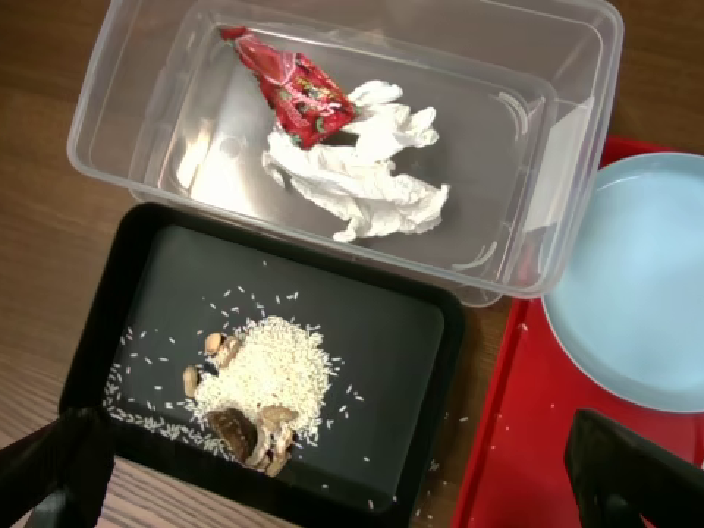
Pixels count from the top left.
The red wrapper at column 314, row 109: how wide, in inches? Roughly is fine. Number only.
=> 2
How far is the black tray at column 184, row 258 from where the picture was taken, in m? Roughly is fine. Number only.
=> 0.39
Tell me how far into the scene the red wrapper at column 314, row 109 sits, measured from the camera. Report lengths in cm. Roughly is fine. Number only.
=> 36
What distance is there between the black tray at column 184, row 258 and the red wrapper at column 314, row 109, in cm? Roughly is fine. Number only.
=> 16
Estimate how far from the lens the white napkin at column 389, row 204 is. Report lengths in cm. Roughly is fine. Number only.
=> 35
